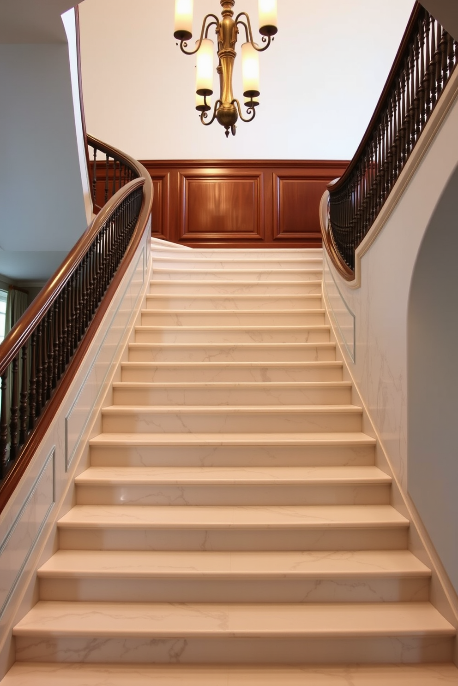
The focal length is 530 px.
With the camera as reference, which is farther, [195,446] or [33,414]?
[195,446]

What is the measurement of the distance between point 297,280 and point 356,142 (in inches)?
116

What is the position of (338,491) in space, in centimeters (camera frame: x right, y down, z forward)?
(57, 78, 280)

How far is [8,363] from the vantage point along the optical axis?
82.5 inches

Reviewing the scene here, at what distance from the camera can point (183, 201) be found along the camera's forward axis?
715 cm

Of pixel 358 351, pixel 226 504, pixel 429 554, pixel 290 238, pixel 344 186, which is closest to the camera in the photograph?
pixel 429 554

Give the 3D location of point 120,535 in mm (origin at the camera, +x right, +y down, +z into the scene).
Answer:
(-517, 918, 2539)

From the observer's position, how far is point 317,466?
10.0 ft

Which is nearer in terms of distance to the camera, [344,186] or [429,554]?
[429,554]

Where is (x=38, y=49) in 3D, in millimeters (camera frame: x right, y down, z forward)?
(-1139, -1758, 3197)

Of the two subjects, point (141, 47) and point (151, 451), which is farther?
point (141, 47)

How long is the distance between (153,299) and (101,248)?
122cm

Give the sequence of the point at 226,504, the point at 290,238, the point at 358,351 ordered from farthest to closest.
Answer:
the point at 290,238 > the point at 358,351 > the point at 226,504

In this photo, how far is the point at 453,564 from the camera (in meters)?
2.28

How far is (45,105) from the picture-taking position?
3607 millimetres

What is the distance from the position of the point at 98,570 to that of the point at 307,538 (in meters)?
0.96

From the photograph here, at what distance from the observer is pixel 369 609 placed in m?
2.26

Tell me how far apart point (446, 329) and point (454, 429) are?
18.3 inches

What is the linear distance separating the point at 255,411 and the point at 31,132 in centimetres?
254

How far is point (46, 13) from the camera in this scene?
9.16 ft

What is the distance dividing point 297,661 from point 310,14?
25.3ft

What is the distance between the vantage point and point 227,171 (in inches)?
281

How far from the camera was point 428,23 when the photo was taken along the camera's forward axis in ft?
7.98
